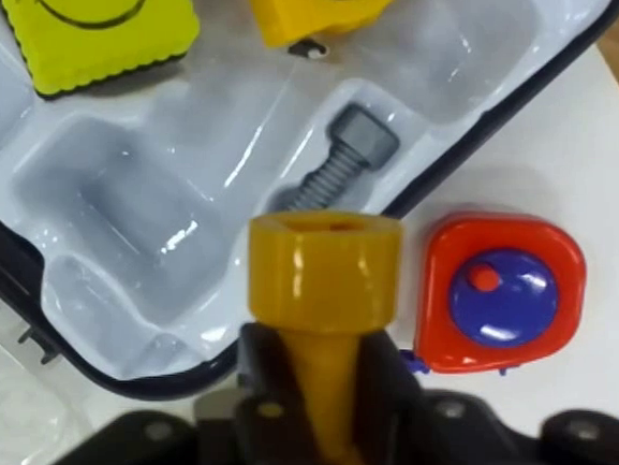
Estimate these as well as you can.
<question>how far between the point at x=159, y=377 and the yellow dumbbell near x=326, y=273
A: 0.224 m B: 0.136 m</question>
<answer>B</answer>
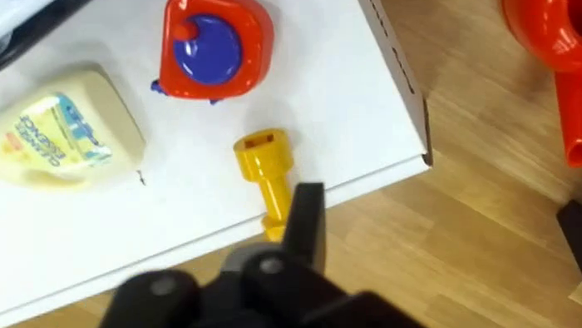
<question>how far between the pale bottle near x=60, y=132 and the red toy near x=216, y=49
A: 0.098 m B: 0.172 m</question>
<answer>A</answer>
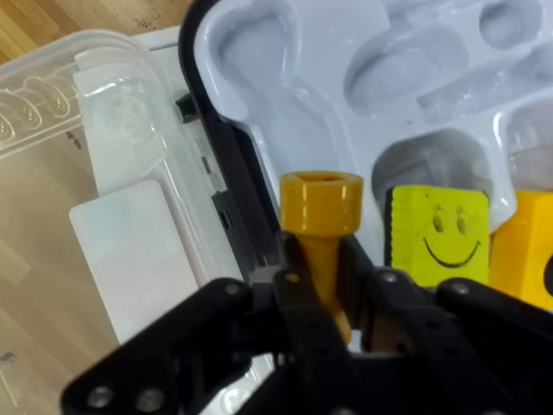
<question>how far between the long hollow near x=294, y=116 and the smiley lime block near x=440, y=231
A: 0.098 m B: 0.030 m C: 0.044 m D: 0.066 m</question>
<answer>A</answer>
